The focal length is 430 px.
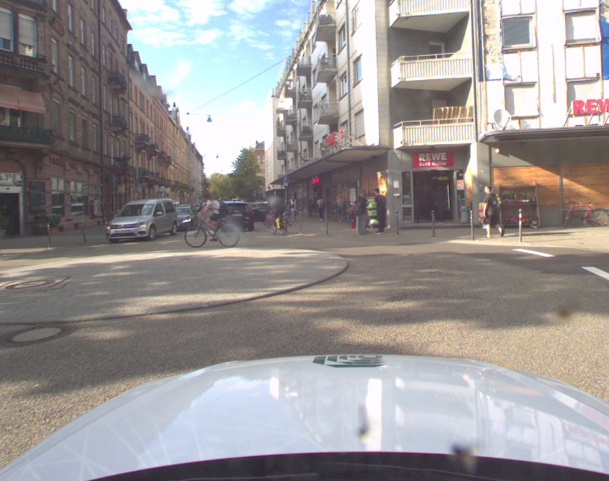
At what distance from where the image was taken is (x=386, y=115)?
60.6 feet

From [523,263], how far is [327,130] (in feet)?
71.2

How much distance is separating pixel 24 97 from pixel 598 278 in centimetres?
2511

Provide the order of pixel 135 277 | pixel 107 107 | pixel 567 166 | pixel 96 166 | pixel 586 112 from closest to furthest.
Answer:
pixel 135 277 → pixel 586 112 → pixel 567 166 → pixel 96 166 → pixel 107 107

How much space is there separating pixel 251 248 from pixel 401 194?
27.7 ft

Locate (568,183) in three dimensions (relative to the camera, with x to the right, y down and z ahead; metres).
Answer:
(10.52, -2.22, 15.85)

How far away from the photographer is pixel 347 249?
12018mm

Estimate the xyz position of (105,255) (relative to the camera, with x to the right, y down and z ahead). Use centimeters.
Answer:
(-583, 36, 1340)

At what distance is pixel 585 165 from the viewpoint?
15.6 m

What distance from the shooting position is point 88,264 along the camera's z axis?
10.4 metres

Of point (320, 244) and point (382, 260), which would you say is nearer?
point (382, 260)

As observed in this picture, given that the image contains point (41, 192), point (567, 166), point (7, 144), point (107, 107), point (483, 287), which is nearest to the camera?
point (483, 287)

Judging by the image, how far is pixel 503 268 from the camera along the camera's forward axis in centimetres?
794

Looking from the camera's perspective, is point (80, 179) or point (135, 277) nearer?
point (135, 277)

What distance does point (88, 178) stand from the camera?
3073 cm

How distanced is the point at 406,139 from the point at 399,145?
0.55m

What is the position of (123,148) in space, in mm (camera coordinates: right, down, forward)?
(-16844, -8731, 41085)

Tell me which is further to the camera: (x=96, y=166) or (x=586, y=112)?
(x=96, y=166)

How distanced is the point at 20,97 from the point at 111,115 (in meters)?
15.5

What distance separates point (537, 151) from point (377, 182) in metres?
7.26

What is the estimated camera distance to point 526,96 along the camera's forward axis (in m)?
16.1

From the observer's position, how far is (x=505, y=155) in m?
16.3

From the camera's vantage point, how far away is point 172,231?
21.3 m
